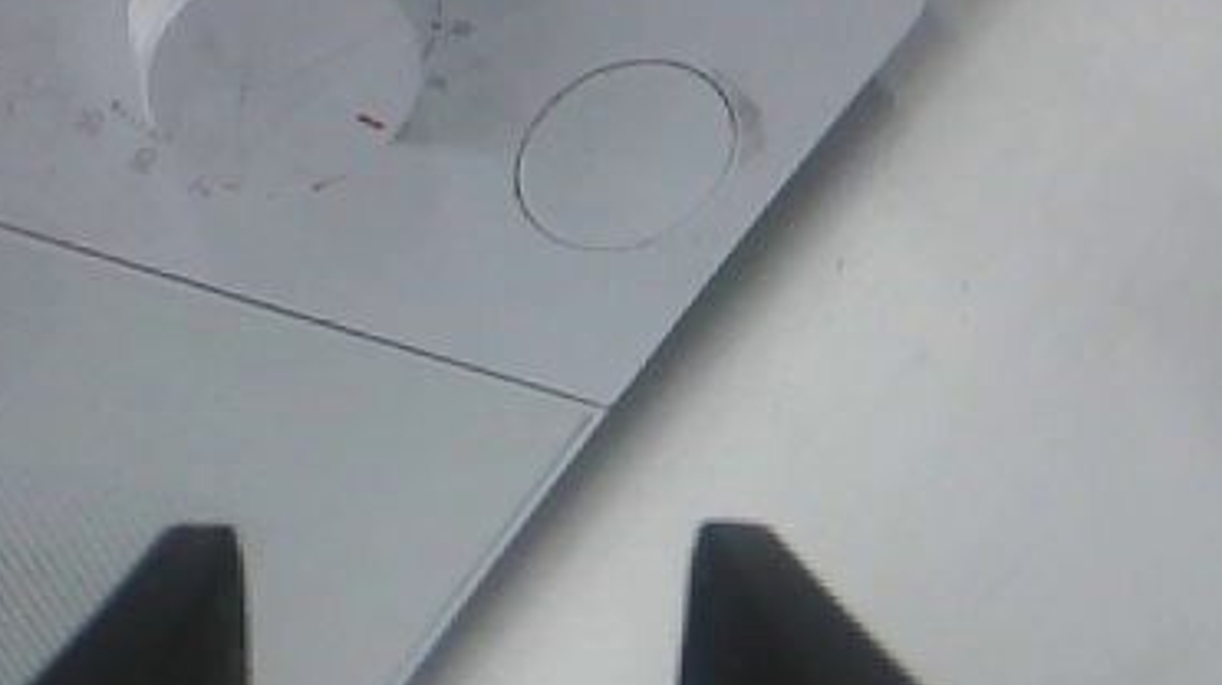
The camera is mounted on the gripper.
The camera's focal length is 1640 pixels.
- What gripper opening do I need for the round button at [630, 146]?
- My estimate is 3.4 cm.
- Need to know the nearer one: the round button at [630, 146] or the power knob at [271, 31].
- The power knob is closest.
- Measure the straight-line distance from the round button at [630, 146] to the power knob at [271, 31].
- Just about 6.9 cm.
